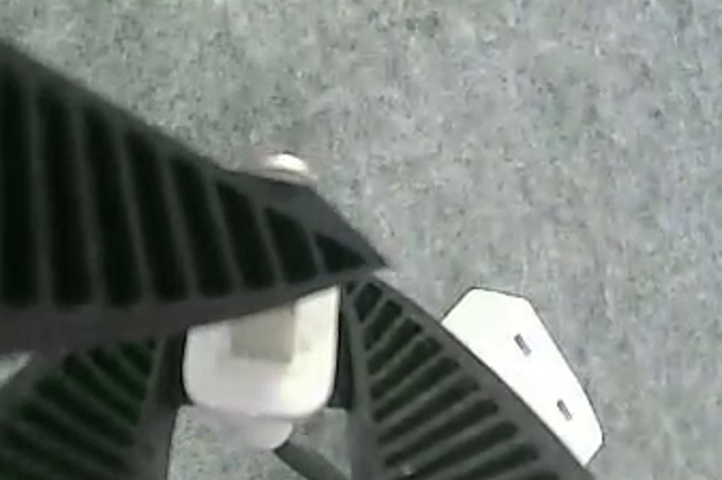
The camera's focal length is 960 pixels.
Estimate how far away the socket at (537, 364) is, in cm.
24.1
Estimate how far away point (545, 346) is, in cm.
23.5
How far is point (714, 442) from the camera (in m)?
0.284
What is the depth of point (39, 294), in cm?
5.8
